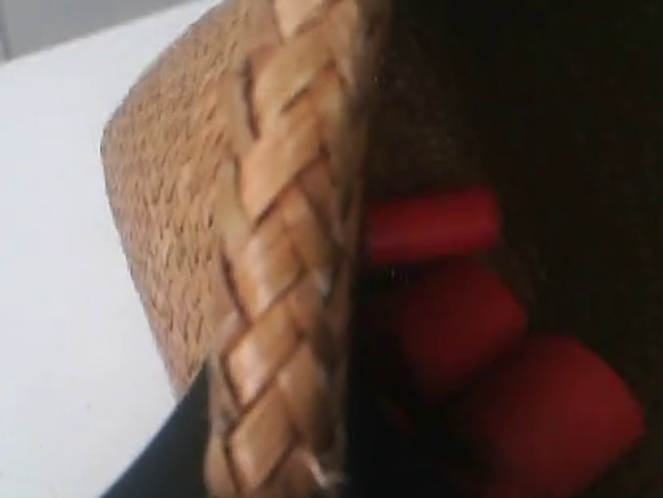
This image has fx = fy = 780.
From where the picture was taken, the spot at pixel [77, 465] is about 42.7 centimeters away.
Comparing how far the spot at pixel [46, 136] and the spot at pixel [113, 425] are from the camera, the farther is the spot at pixel [46, 136].
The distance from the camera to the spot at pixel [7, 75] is 66.1 centimeters.
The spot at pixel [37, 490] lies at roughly 41.6 centimeters from the camera.
